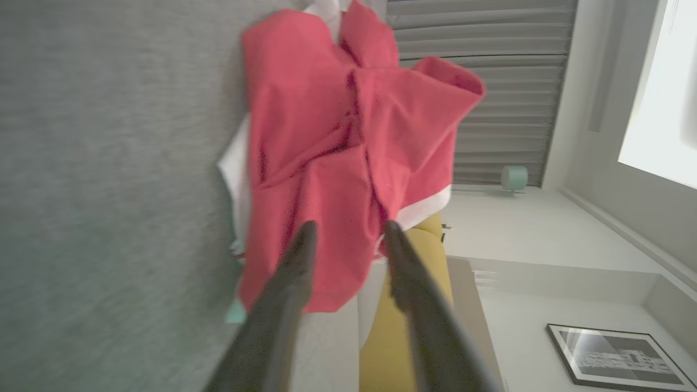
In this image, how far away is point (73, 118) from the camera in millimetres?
69

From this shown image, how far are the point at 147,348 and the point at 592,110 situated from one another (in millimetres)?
3319

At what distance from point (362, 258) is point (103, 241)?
11.6 centimetres

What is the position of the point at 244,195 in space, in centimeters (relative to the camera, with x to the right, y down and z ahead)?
(-4.9, -0.6, 12.4)

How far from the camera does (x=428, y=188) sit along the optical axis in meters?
0.201

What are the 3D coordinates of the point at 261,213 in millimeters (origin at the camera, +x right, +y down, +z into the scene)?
(-40, 2, 121)

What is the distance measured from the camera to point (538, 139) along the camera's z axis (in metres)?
2.928

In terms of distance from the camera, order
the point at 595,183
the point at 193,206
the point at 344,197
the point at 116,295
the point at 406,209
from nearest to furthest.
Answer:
1. the point at 116,295
2. the point at 193,206
3. the point at 344,197
4. the point at 406,209
5. the point at 595,183

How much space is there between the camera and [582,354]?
50.21 inches

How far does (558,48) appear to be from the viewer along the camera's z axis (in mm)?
2642

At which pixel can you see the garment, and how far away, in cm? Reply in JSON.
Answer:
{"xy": [337, 136], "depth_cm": 13.8}

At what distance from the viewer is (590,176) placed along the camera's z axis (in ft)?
7.778

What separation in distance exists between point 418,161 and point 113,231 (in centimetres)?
14.1

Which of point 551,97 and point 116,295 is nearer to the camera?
point 116,295

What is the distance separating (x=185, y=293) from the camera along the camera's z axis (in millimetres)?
108

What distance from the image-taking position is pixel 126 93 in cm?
8.2

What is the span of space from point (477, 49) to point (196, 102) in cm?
374.8
